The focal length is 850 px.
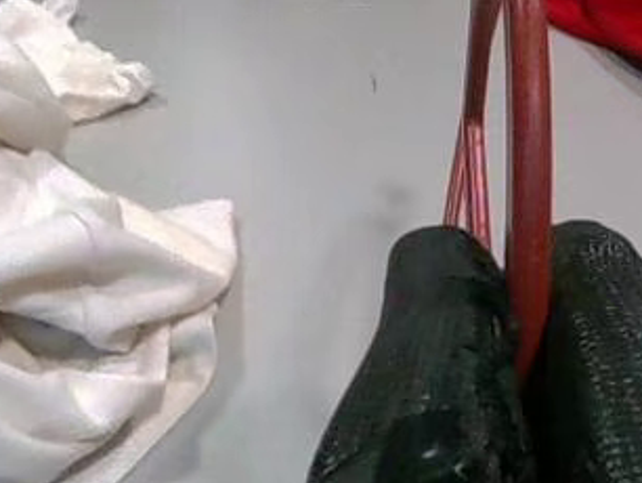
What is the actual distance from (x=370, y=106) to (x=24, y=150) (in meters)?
0.203

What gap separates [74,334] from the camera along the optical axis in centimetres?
26.9

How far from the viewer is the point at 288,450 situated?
0.264 meters

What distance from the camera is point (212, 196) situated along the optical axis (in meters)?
0.401

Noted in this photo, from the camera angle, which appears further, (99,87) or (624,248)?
(99,87)

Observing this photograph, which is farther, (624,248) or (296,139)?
(296,139)

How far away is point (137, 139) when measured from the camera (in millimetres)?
461

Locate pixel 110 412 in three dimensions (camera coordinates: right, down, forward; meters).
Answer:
(-0.058, 0.048, 0.253)

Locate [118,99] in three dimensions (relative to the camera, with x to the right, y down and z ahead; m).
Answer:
(-0.112, -0.080, 0.490)

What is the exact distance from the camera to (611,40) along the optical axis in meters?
0.532

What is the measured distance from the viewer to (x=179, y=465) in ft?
0.864

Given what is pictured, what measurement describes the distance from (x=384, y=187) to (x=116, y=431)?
0.185m

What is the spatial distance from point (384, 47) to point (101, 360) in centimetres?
35.6

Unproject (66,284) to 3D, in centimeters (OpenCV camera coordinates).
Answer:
(-7.4, 1.2, 26.5)

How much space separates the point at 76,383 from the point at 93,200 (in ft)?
0.250

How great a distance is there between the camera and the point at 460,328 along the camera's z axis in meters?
0.069

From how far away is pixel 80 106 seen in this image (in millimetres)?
477

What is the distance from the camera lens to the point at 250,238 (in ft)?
1.207

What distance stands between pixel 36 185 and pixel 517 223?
26.3cm

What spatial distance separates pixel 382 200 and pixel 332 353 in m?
0.106
